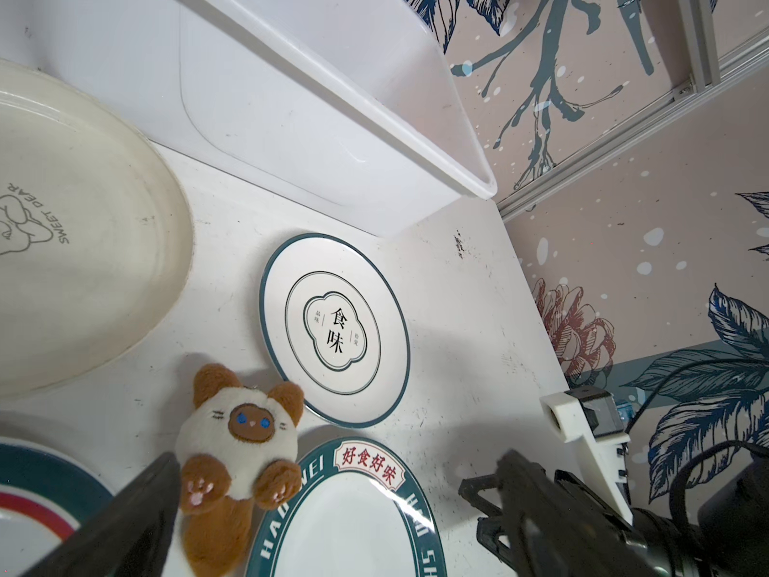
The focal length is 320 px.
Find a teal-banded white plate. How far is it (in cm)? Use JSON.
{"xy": [334, 327], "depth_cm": 32.0}
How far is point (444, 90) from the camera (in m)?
0.441
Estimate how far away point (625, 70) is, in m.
0.608
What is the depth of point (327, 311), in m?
0.322
